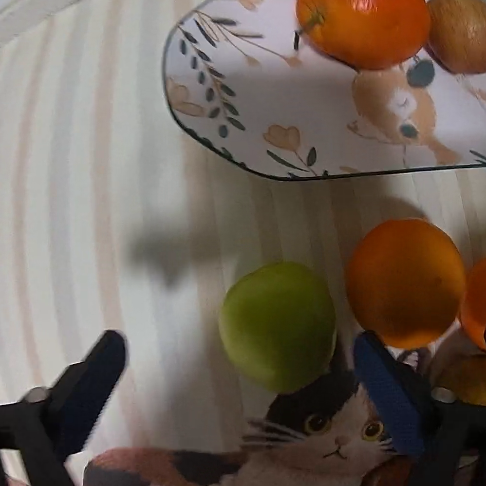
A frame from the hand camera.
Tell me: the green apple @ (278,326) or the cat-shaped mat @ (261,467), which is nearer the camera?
the green apple
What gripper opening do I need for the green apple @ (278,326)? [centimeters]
5.2 centimeters
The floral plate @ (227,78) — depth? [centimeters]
16.0 centimeters
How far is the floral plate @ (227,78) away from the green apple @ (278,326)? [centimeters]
14.3 centimeters
